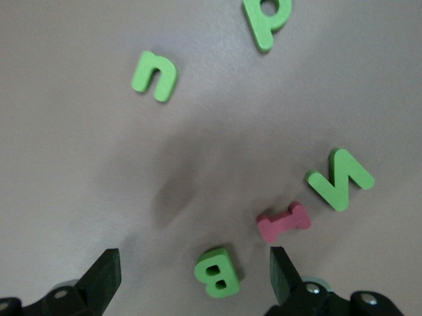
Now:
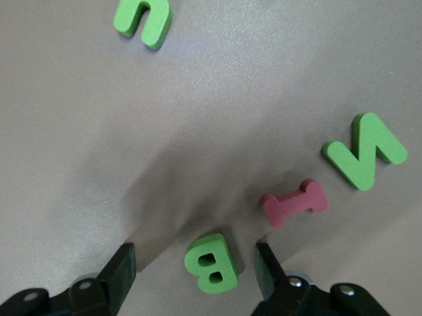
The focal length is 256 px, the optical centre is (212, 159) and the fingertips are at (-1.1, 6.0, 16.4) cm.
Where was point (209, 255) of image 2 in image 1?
[215, 266]
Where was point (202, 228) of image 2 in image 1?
[209, 243]
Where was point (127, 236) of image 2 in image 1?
[143, 245]
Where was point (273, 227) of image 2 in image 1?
[267, 242]
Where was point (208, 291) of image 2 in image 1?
[215, 296]
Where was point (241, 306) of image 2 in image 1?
[242, 308]
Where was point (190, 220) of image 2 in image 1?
[198, 237]
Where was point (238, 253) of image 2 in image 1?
[238, 264]
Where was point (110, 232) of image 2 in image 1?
[126, 238]
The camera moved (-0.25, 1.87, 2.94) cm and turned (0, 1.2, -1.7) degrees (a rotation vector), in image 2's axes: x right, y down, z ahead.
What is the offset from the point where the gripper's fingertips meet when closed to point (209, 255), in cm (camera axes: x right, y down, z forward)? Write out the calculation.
Match in image 1: (215, 266)
Lens distortion: small
Corrected for the turn = (215, 266) rotated by (0, -1.2, 1.7) degrees = (206, 266)
Disparity in y = 266 − 255 = 11 px
Pixels from centre = 266 − 159 = 107 px
Depth = (focal length × move down − pixels from centre × move ahead) / disparity = (256 × 1.87 − 107 × 2.94) / 11 = (478.72 − 314.58) / 11 = 164.14 / 11 = 14.9 cm
Right of the camera = (x − centre x) × depth / focal length = (209 − 212) × 14.9 / 256 = -0.2 cm
Down from the camera = (y − centre y) × depth / focal length = (255 − 159) × 14.9 / 256 = 5.6 cm
From the fingertips = (right, down, depth) − fingertips = (-0.2, 5.6, 14.9) − (-1.1, 6.0, 16.4) = (0.9, -0.4, -1.5) cm
Between the fingers? yes
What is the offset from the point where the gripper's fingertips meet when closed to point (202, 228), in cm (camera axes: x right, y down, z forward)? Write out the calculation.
Match in image 1: (209, 243)
Lens distortion: small
Corrected for the turn = (209, 243) rotated by (0, -1.2, 1.7) degrees = (201, 243)
Disparity in y = 243 − 228 = 15 px
Pixels from centre = 243 − 159 = 84 px
Depth = (focal length × move down − pixels from centre × move ahead) / disparity = (256 × 1.87 − 84 × 2.94) / 15 = (478.72 − 246.96) / 15 = 231.76 / 15 = 15.5 cm
Right of the camera = (x − centre x) × depth / focal length = (202 − 212) × 15.5 / 256 = -0.6 cm
Down from the camera = (y − centre y) × depth / focal length = (228 − 159) × 15.5 / 256 = 4.2 cm
From the fingertips = (right, down, depth) − fingertips = (-0.6, 4.2, 15.5) − (-1.1, 6.0, 16.4) = (0.5, -1.8, -0.9) cm
Between the fingers? no
